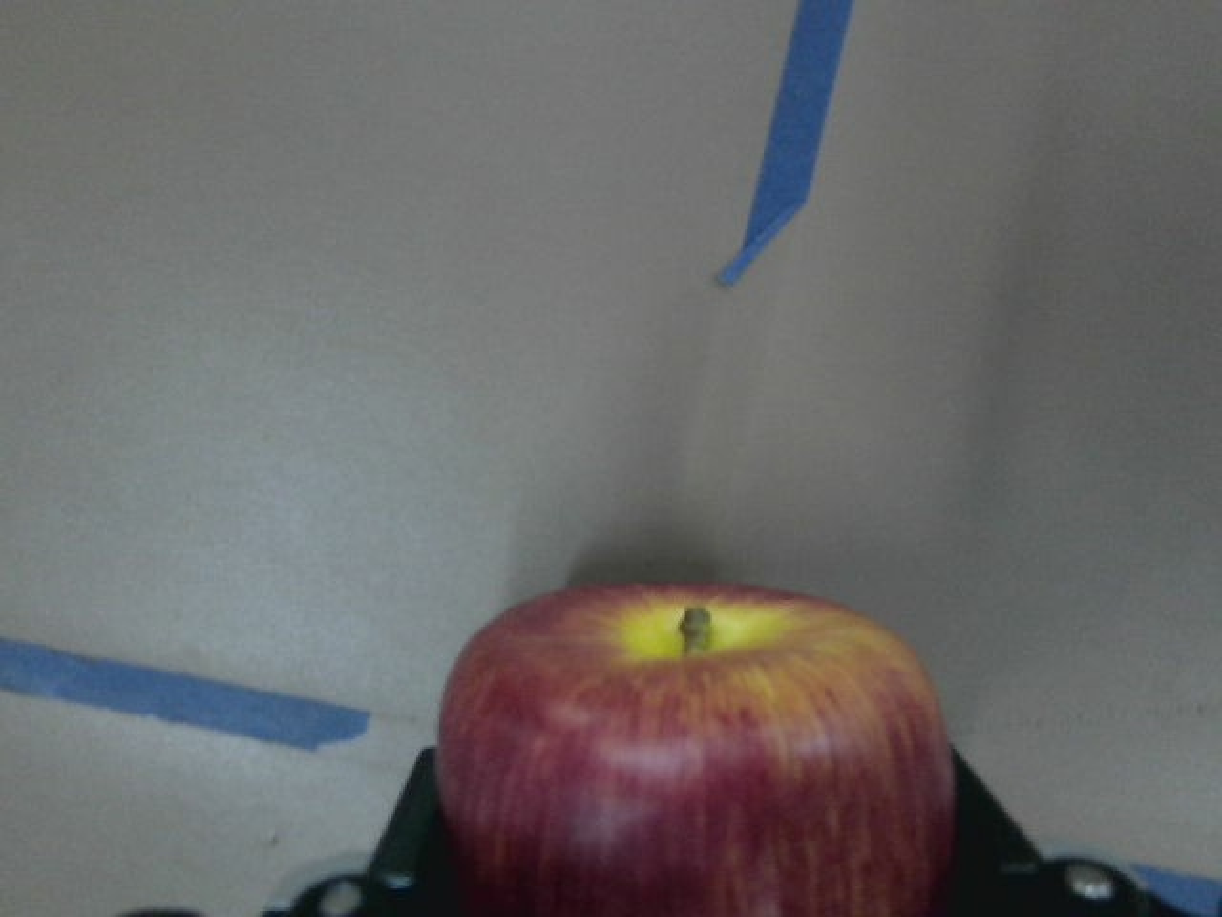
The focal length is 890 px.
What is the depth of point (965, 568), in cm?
17.2
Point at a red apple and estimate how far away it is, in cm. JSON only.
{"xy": [695, 767], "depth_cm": 10.0}
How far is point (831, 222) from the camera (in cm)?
16.7
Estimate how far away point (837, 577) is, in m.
0.172
